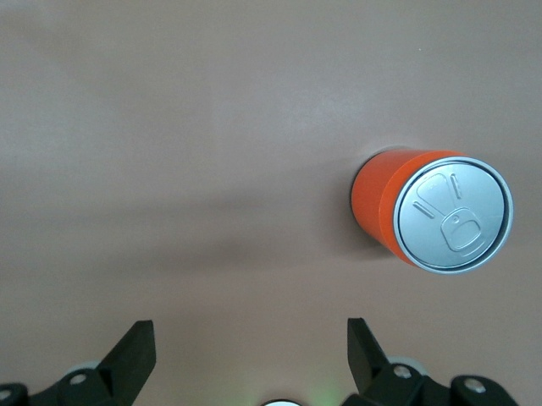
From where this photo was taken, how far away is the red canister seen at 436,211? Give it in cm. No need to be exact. About 45 cm from the camera.
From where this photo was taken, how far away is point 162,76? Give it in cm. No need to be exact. About 60 cm from the camera.
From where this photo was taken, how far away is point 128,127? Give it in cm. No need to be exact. About 61 cm from the camera.
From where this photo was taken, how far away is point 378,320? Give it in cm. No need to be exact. About 68 cm from the camera.
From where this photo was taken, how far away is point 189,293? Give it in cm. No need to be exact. About 67 cm from the camera.
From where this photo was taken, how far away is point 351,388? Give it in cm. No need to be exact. About 71 cm from the camera.
